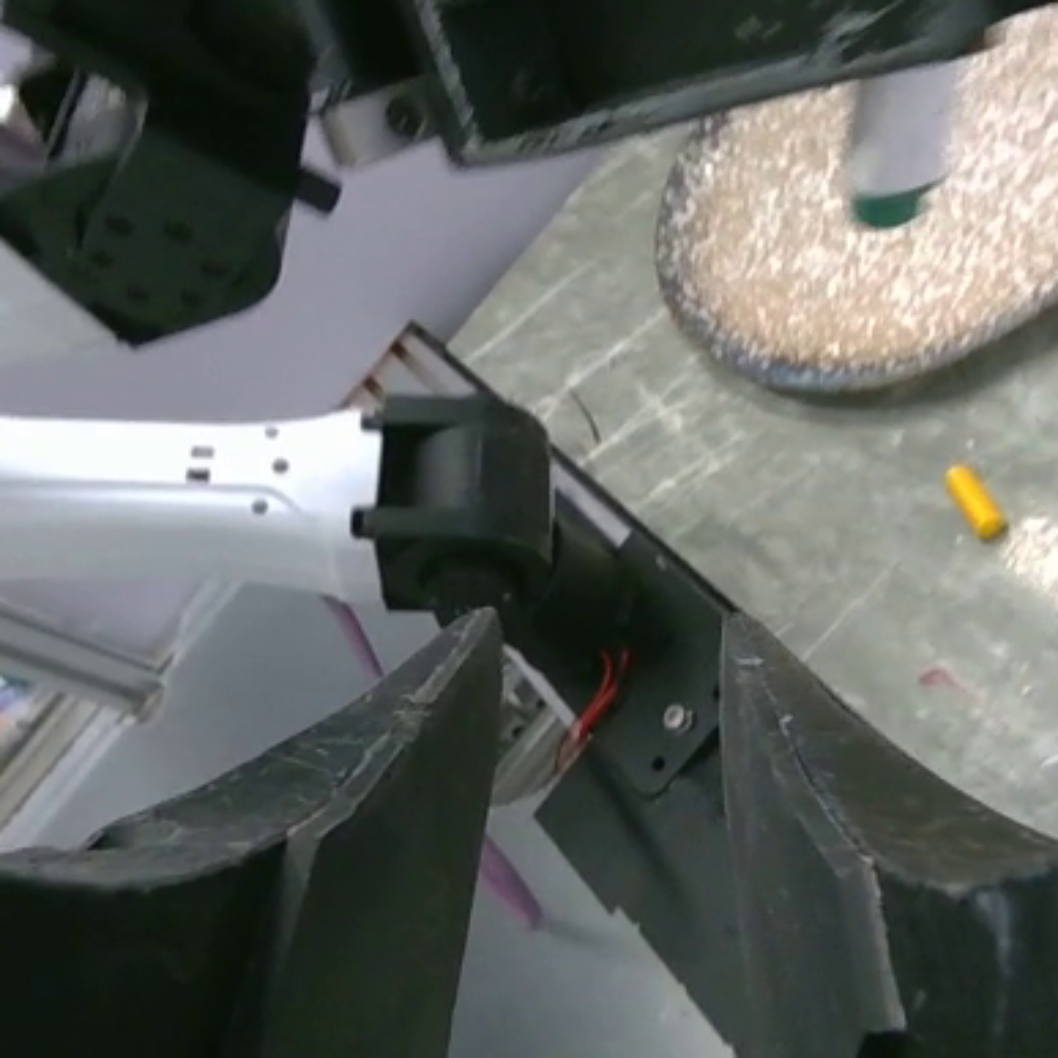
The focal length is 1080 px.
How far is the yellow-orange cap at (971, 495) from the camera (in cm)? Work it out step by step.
True size ≈ 3.3 cm
Edge pixels: (955, 468), (996, 536)
Size in pixels = √((996 − 955)² + (536 − 468)²) = 79 px
Depth = focal length × true size ÷ size in pixels = 1080 × 3.3 ÷ 79 = 45.1 cm
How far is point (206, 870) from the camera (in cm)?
6.1
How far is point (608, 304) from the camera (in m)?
0.630
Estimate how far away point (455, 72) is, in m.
0.151
